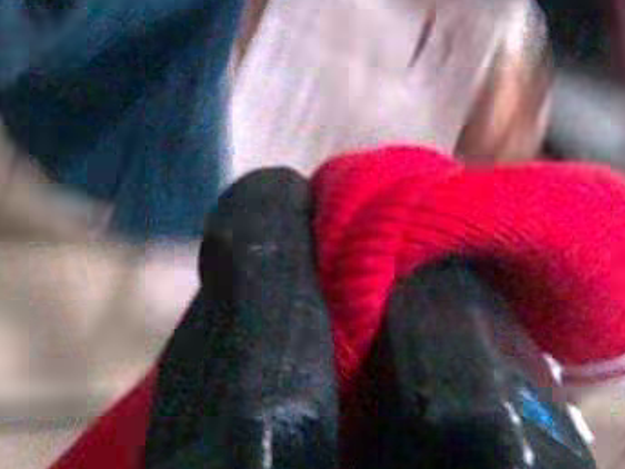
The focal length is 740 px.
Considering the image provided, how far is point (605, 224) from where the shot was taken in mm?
67

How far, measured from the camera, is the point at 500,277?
0.073 m

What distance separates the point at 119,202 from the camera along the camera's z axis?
0.663m

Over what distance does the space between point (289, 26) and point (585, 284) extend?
721 mm

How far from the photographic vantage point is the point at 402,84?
2.534 feet

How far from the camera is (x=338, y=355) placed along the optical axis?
6.4 centimetres

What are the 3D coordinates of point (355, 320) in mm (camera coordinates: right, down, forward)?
(4, 7, 65)

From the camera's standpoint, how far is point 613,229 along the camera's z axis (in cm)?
6.8

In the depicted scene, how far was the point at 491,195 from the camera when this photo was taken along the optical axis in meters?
0.070

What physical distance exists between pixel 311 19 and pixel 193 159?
0.230 meters

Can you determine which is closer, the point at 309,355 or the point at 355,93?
the point at 309,355

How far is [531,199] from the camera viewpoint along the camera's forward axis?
70 millimetres

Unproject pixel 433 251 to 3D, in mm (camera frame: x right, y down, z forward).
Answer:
(11, 2, 69)

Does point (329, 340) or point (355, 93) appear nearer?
point (329, 340)

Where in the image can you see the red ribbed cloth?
(498, 237)

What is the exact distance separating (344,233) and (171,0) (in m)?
0.525
